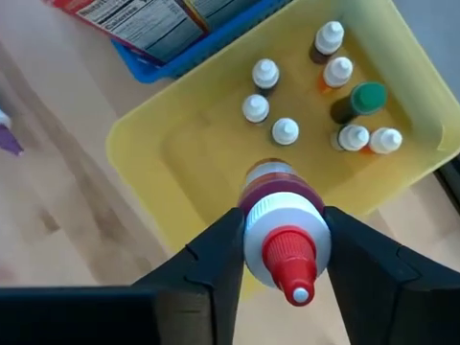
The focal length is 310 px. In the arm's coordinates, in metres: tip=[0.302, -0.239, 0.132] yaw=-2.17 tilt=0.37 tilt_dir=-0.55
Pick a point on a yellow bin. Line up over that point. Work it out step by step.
Yellow bin: pixel (186, 147)
Going straight down, the gripper lands at: (289, 225)
Error right in the image ~ -0.070 m
Error up in the image ~ 0.040 m
Image right, in the arm's axes = (cos(yaw), sin(yaw)) = (cos(-2.17), sin(-2.17)) = (-0.564, -0.826)
Image up, in the arm's axes = (-sin(yaw), cos(yaw)) = (0.826, -0.564)
Move = error right * image right + error up * image up = -0.070 * (-0.564, -0.826) + 0.040 * (0.826, -0.564) = (0.073, 0.035) m
Target = tip + move = (0.302, -0.239) + (0.073, 0.035) = (0.375, -0.204) m
Length of the move = sqrt(0.073**2 + 0.035**2) = 0.081 m
Lined up already (within 0.02 m)? 0.081 >= 0.02, so no
